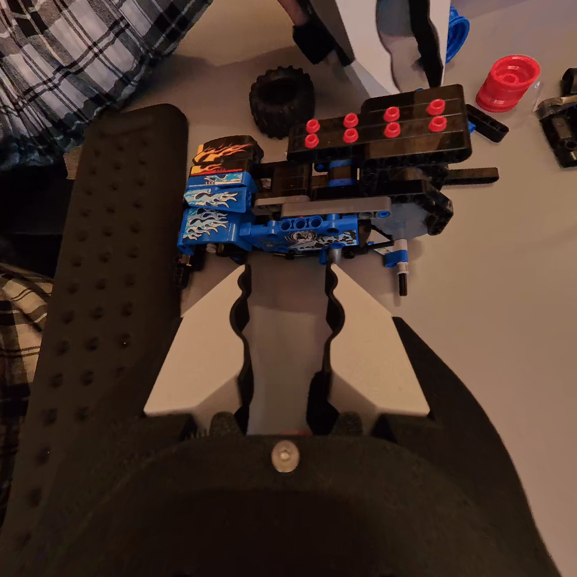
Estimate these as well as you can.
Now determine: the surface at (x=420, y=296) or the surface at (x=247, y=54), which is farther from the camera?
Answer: surface at (x=247, y=54)
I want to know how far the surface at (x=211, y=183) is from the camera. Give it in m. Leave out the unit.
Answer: 0.14
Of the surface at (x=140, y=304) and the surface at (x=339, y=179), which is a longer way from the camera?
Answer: surface at (x=140, y=304)
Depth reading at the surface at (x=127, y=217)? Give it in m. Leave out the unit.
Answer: 0.19
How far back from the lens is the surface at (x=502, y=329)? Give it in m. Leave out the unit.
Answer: 0.15
